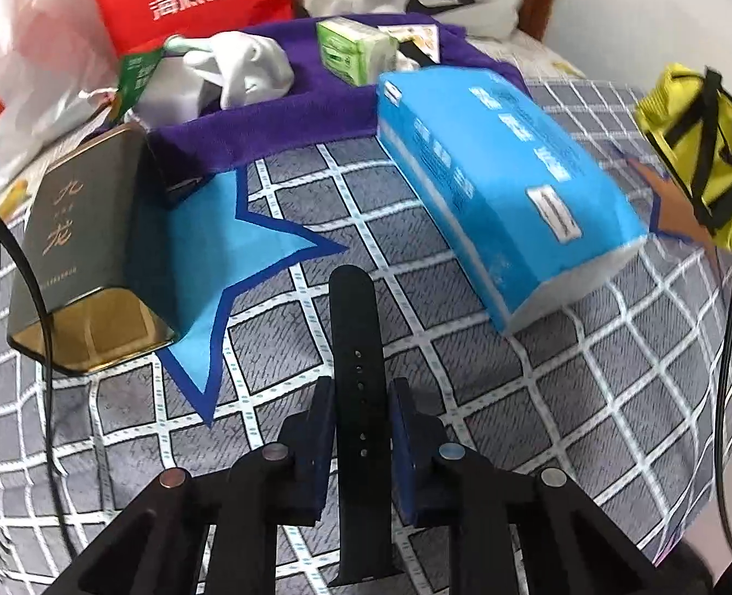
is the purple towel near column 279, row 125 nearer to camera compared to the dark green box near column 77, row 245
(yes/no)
No
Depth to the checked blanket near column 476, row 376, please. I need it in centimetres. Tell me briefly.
Roughly 14.4 cm.
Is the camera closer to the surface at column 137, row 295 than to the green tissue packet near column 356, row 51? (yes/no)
Yes
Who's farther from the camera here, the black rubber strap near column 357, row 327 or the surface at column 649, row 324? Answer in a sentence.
That's the surface at column 649, row 324.
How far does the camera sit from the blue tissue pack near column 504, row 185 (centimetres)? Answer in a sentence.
Its depth is about 12.5 cm.
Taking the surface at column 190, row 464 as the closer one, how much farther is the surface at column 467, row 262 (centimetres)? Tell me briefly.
By about 4.2 cm.
